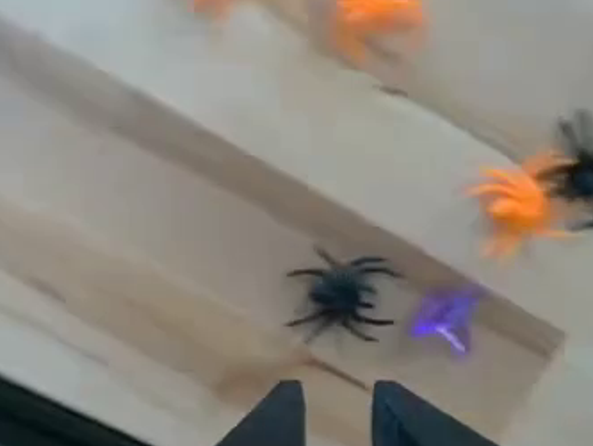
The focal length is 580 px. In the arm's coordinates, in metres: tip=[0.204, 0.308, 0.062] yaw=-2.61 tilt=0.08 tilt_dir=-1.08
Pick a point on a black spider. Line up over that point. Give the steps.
Black spider: pixel (337, 295)
Where the gripper would land: (322, 299)
Offset right in the image ~ 0.005 m
Offset up in the image ~ 0.001 m
Image right, in the arm's axes = (cos(yaw), sin(yaw)) = (cos(-2.61), sin(-2.61)) = (-0.862, -0.507)
Image up, in the arm's axes = (-sin(yaw), cos(yaw)) = (0.507, -0.862)
Move = offset right * image right + offset up * image up = 0.005 * (-0.862, -0.507) + 0.001 * (0.507, -0.862) = (-0.004, -0.003) m
Goal = tip + move = (0.204, 0.308) + (-0.004, -0.003) = (0.200, 0.305) m
Distance to move = sqrt((-0.004)**2 + (-0.003)**2) = 0.005 m
Lined up already (within 0.02 m)? 0.005 < 0.02, so yes
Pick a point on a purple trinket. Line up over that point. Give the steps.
Purple trinket: pixel (444, 318)
Where the gripper would land: (322, 299)
Offset right in the image ~ 0.039 m
Offset up in the image ~ -0.007 m
Image right, in the arm's axes = (cos(yaw), sin(yaw)) = (cos(-2.61), sin(-2.61)) = (-0.862, -0.507)
Image up, in the arm's axes = (-sin(yaw), cos(yaw)) = (0.507, -0.862)
Move = offset right * image right + offset up * image up = 0.039 * (-0.862, -0.507) + (-0.007) * (0.507, -0.862) = (-0.037, -0.014) m
Goal = tip + move = (0.204, 0.308) + (-0.037, -0.014) = (0.167, 0.294) m
Distance to move = sqrt((-0.037)**2 + (-0.014)**2) = 0.040 m
Lined up already (within 0.02 m)? 0.040 >= 0.02, so no
